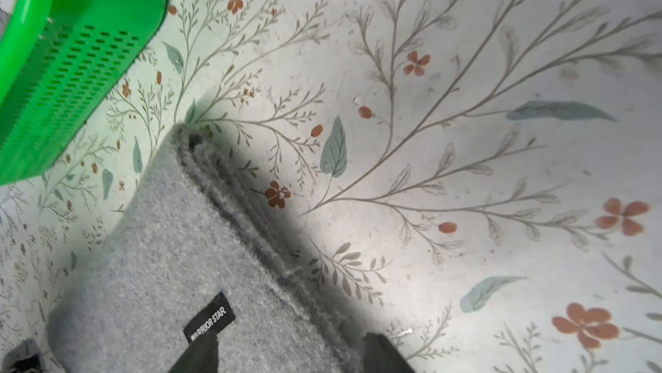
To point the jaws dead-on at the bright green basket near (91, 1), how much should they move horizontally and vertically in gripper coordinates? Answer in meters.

Left by 0.128m, up by 0.106m

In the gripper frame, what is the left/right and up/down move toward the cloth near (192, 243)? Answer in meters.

Left by 0.066m, down by 0.022m

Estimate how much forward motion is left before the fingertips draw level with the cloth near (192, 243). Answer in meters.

Roughly 0.083m

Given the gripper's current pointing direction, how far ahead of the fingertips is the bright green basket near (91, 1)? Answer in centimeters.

Roughly 14.1cm

